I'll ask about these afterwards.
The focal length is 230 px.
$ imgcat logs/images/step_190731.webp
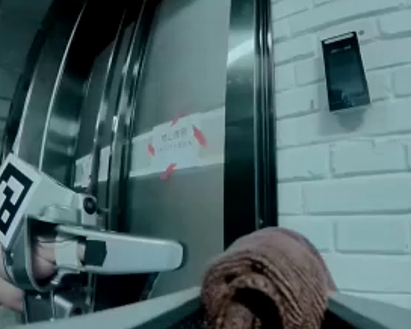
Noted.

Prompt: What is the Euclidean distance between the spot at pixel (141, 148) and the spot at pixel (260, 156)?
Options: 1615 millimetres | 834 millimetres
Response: 834 millimetres

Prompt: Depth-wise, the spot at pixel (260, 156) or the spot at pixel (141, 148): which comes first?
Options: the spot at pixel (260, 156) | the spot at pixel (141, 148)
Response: the spot at pixel (260, 156)

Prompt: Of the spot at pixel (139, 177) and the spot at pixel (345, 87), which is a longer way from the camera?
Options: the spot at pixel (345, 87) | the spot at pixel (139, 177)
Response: the spot at pixel (139, 177)

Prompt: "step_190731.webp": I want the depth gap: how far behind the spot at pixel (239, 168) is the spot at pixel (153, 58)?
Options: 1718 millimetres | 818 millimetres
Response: 818 millimetres

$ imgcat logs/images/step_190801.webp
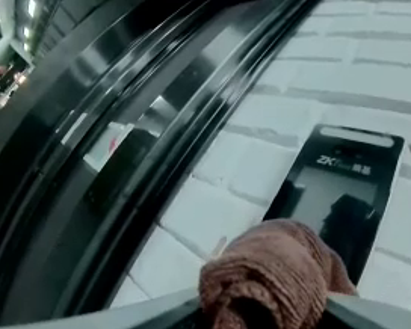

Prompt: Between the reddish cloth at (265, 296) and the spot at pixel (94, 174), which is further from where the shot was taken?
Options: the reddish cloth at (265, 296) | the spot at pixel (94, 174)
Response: the spot at pixel (94, 174)

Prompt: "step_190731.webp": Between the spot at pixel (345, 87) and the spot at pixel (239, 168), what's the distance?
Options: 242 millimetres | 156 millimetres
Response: 242 millimetres

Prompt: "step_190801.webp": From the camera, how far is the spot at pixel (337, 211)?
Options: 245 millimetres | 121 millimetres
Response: 121 millimetres

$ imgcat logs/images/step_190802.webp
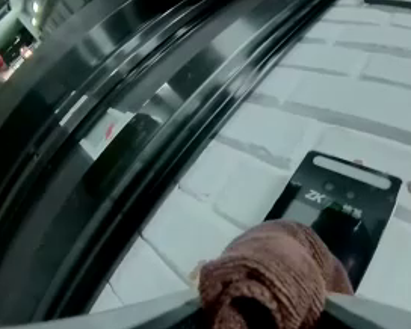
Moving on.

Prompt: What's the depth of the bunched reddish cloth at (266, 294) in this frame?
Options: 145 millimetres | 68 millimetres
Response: 68 millimetres

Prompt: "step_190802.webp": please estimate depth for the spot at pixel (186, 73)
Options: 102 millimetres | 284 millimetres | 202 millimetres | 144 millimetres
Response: 284 millimetres

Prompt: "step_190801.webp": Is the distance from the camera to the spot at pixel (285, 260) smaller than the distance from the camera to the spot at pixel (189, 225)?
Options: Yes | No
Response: Yes

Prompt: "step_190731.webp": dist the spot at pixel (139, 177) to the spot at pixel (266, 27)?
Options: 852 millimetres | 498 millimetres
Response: 852 millimetres

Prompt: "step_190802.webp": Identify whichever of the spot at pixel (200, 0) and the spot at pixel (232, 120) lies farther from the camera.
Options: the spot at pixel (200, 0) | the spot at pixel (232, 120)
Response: the spot at pixel (200, 0)

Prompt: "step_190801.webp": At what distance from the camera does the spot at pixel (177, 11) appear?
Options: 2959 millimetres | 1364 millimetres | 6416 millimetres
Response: 1364 millimetres

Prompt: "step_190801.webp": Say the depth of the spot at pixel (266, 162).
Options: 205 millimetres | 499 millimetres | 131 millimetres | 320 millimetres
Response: 205 millimetres

